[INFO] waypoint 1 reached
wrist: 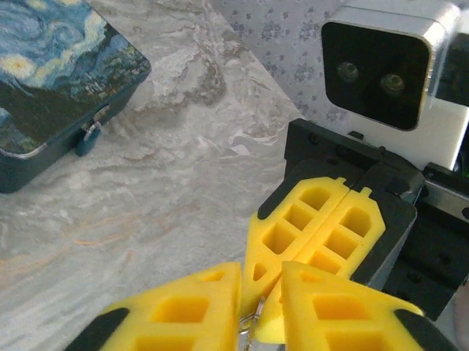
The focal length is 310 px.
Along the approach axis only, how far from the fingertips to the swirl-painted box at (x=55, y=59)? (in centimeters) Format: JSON {"answer_cm": 20.4}
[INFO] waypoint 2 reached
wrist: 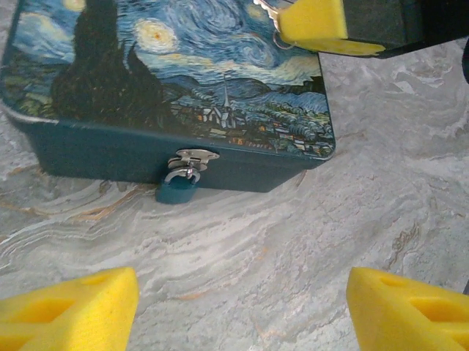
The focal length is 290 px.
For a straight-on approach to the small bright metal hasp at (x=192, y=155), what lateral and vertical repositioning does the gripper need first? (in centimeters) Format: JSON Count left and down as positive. {"left_cm": 2.6, "down_cm": -1.6}
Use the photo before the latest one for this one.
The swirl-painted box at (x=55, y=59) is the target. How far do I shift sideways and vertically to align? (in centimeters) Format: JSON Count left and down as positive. {"left_cm": 17.6, "down_cm": -3.8}
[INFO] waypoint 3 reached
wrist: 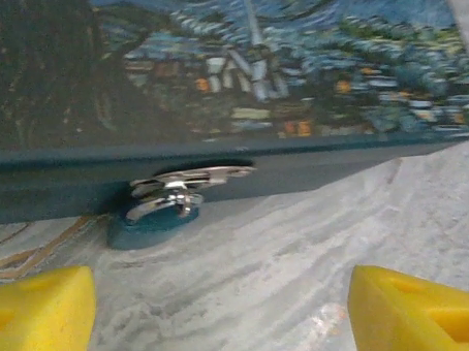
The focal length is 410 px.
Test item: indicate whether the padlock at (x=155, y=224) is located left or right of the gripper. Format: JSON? {"answer": "left"}
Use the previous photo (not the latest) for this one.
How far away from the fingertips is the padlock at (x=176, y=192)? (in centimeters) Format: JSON {"answer_cm": 9.9}
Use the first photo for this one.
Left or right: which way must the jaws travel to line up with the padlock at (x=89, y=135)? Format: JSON {"answer": "left"}
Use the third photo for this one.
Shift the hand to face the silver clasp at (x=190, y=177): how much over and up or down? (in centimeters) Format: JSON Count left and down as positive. {"left_cm": 0.7, "down_cm": -2.4}
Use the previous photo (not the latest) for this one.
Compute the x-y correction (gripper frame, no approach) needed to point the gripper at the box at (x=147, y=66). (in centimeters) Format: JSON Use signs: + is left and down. {"left_cm": 4.8, "down_cm": -6.0}
